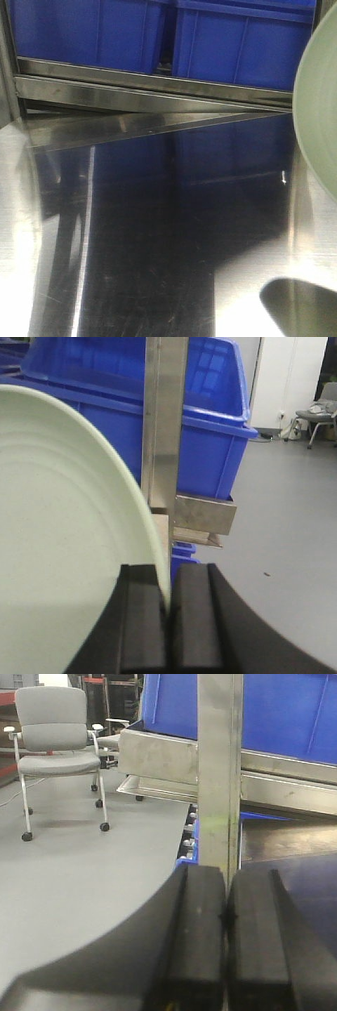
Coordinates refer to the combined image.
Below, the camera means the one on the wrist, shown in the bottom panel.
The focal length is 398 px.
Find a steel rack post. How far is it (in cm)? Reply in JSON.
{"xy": [220, 744], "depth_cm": 55.9}
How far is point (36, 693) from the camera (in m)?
2.447
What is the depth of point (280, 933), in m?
0.084
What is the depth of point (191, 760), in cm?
62.6
